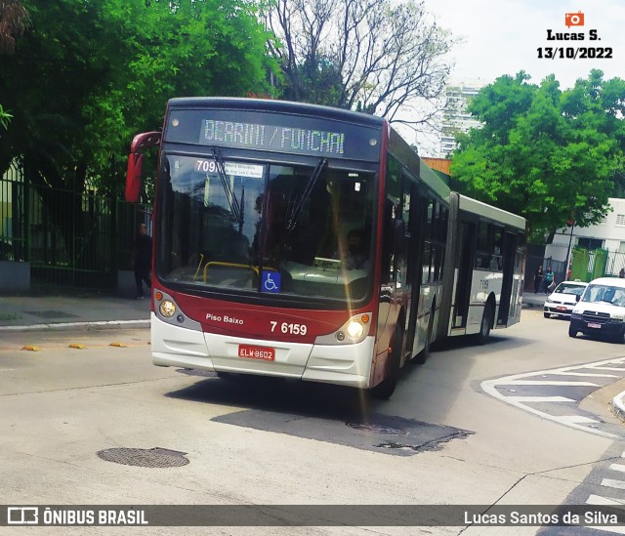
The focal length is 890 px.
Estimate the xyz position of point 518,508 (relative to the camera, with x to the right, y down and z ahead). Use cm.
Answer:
(153, 179, 659)

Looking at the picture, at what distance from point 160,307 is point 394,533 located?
4.69 m

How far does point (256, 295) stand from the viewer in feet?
30.2

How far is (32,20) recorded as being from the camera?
18.3 meters

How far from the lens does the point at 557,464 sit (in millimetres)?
8641

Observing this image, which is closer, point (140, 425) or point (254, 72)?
point (140, 425)

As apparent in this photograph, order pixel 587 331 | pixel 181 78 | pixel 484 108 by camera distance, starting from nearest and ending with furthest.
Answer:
pixel 181 78 < pixel 587 331 < pixel 484 108

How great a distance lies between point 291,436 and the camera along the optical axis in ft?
27.0

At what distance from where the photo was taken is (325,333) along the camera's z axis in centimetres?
913

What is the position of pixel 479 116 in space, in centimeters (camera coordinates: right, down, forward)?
(869, -785, 4597)

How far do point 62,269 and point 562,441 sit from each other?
15.7 meters

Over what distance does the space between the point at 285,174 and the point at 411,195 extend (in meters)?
2.67

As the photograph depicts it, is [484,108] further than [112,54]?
Yes

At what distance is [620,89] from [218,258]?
166 feet

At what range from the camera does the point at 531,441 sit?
9.83 meters

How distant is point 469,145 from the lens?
47031 mm

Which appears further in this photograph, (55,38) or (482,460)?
(55,38)

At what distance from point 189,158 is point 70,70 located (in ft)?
38.3

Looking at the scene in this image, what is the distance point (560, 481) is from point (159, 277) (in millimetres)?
4556

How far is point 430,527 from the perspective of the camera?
5.81 metres

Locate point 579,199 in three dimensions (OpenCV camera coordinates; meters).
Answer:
(12.80, -3.28, 42.47)

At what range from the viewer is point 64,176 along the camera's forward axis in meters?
23.4

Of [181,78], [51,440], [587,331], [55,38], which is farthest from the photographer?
[587,331]
